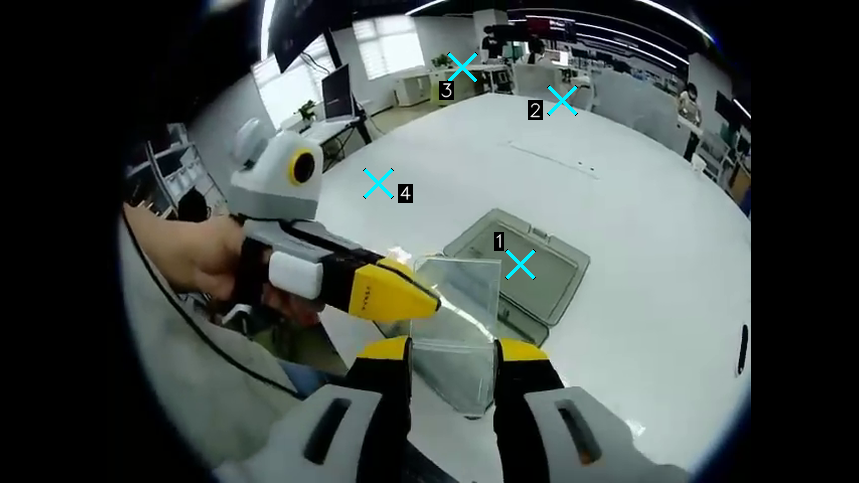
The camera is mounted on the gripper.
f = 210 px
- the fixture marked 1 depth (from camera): 275 mm
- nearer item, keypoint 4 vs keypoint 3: Keypoint 4
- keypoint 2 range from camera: 1526 mm
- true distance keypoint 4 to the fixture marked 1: 388 mm
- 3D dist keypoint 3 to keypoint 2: 2454 mm
